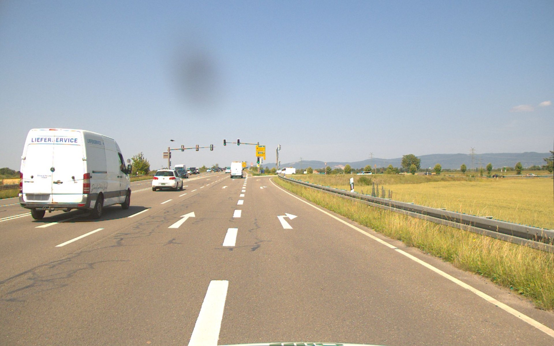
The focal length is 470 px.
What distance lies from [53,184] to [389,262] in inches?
365

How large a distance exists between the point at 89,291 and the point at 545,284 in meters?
5.66

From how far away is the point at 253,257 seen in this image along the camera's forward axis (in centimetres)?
848

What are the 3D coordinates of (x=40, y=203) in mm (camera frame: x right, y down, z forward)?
(-6504, 853, 12588)

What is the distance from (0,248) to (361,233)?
801cm

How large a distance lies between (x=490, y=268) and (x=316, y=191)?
63.7 ft

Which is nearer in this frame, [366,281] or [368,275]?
[366,281]

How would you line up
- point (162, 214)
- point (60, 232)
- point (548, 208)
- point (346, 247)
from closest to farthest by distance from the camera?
point (346, 247), point (60, 232), point (162, 214), point (548, 208)

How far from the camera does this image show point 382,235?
37.6ft

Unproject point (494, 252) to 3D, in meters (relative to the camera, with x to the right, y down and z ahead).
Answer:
(3.24, 1.20, 7.08)

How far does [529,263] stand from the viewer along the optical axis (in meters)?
6.35

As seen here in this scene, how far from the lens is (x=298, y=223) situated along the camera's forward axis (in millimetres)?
13945

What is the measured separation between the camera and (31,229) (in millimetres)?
12016

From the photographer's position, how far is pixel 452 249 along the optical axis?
8.24 m

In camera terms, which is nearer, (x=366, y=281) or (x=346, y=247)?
(x=366, y=281)

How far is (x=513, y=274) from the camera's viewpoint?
6.35 metres

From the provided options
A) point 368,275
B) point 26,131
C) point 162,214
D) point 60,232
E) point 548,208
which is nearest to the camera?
point 368,275

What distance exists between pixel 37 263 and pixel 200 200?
15.6 m

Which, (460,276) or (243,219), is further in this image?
(243,219)

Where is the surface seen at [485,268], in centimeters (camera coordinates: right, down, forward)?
(309, 142, 706)

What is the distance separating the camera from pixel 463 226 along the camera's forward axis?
8729mm

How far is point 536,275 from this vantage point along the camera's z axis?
5.88m

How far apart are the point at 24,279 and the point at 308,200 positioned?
18665mm
